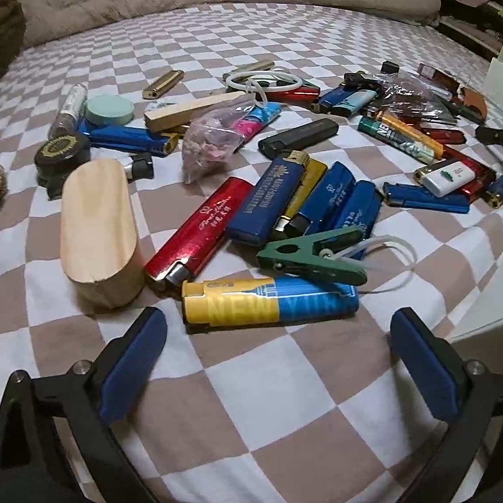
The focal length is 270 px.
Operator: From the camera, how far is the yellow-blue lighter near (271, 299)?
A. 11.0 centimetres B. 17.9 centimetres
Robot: A. 11.0 centimetres
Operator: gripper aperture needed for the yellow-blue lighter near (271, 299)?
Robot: 2.1 centimetres.
